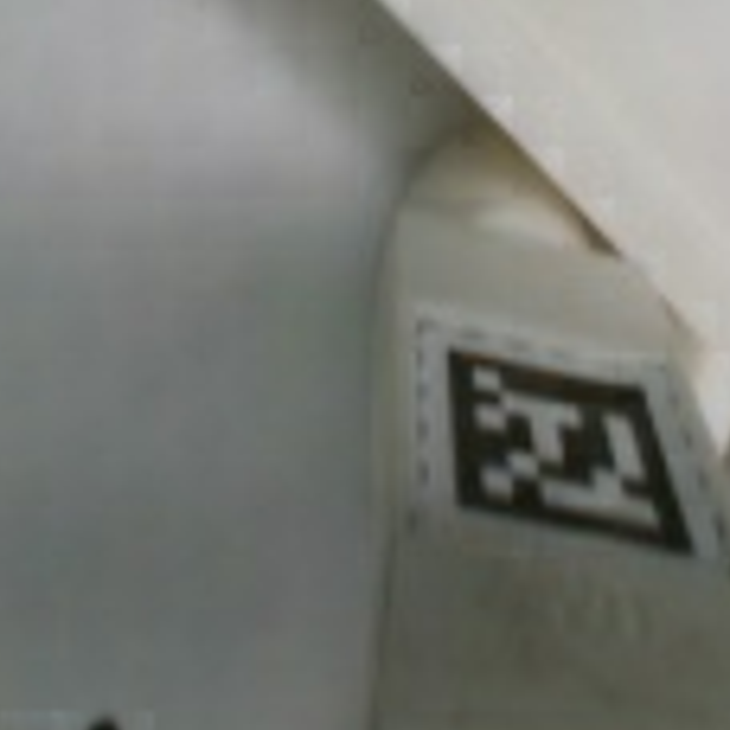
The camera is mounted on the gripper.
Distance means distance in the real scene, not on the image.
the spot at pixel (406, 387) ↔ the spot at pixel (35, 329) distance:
8.2 cm
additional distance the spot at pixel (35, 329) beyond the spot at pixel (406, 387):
6.2 cm
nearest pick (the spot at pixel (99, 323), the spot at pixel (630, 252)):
the spot at pixel (630, 252)
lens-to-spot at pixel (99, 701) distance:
16.9 cm
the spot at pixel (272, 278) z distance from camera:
15.4 cm
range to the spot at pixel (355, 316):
15.5 cm
